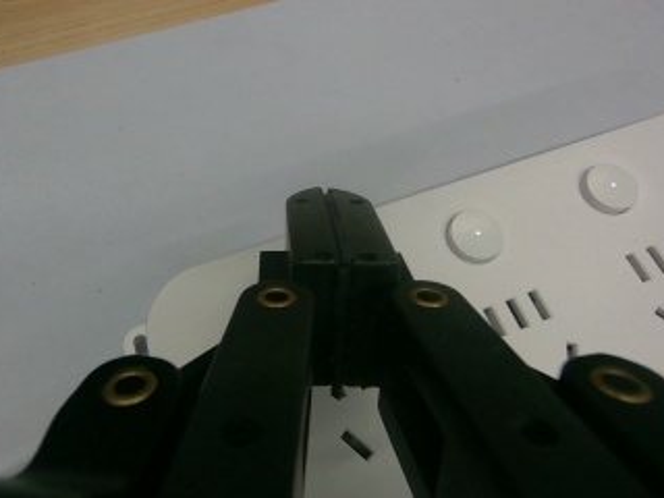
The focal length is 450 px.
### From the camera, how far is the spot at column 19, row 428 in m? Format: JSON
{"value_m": 0.123}

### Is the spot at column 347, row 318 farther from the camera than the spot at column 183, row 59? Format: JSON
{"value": false}

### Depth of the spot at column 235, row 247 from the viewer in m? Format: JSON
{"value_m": 0.151}

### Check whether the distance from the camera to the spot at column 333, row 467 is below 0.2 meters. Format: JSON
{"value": true}

